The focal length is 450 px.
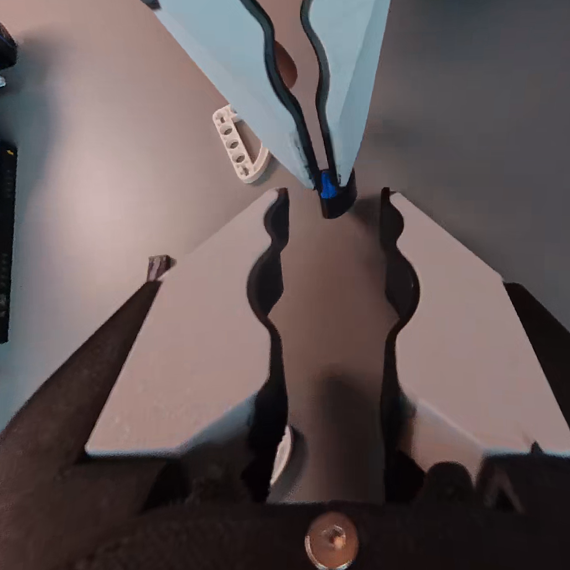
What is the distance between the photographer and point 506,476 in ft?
0.200

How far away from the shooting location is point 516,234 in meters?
0.149

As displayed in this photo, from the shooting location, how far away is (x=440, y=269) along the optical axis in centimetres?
9.5

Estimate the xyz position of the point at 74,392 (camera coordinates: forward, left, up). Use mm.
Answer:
(78, 32, -16)

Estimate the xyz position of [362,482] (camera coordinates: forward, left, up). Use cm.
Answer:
(14.5, -2.6, -6.1)

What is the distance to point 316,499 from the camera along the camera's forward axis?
14.8cm

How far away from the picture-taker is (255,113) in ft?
0.398

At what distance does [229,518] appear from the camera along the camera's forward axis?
0.185 ft

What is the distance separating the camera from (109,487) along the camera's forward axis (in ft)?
0.214

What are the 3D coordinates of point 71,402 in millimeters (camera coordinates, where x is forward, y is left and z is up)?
(77, 32, -17)

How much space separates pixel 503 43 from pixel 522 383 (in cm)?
16.2

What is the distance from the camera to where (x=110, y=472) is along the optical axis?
0.067 meters

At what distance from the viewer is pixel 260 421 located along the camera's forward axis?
75 millimetres
